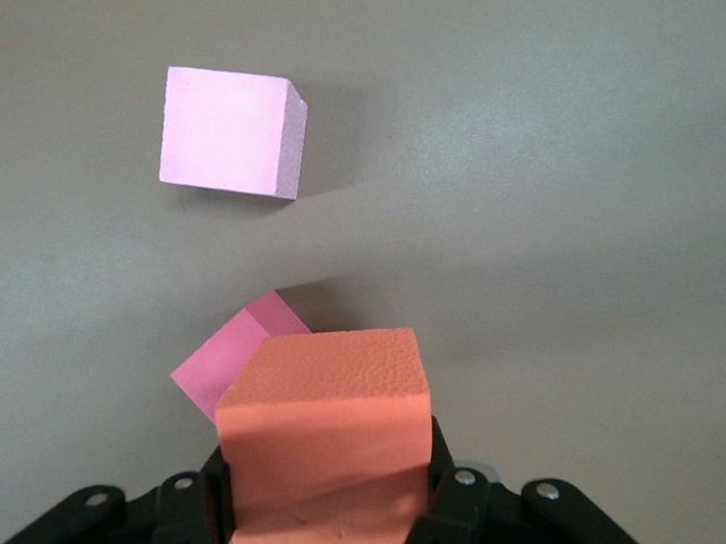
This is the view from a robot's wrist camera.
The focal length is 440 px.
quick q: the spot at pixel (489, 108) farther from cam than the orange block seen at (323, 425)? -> Yes
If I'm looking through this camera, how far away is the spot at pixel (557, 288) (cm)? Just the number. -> 28.5
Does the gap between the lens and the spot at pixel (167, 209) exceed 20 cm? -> Yes
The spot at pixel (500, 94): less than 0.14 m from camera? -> No
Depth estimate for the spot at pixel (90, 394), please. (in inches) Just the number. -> 12.3
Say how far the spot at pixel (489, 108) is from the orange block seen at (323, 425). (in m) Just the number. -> 0.229
